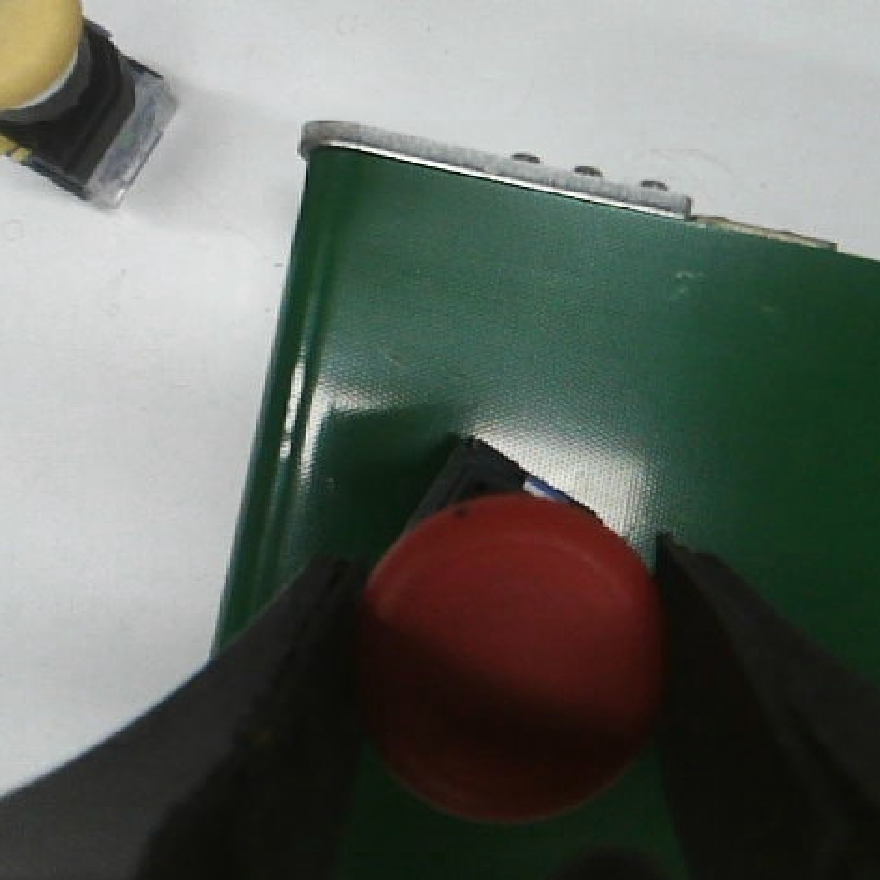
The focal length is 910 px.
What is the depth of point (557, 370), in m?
0.188
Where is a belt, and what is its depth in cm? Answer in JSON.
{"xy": [748, 486], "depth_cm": 19.1}
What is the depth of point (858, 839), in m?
0.069
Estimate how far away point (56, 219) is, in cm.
24.6
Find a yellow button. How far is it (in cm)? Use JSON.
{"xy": [38, 85], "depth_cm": 18.0}
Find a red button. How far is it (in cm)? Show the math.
Location: (509, 679)
Edge pixels: (416, 793), (603, 522)
Size in pixels = sqrt((603 - 416)**2 + (793 - 522)**2) = 329 px
Real size ~ 4.0 cm
Depth = focal length * real size / size in pixels = 910 * 4.0 / 329 = 11.1 cm
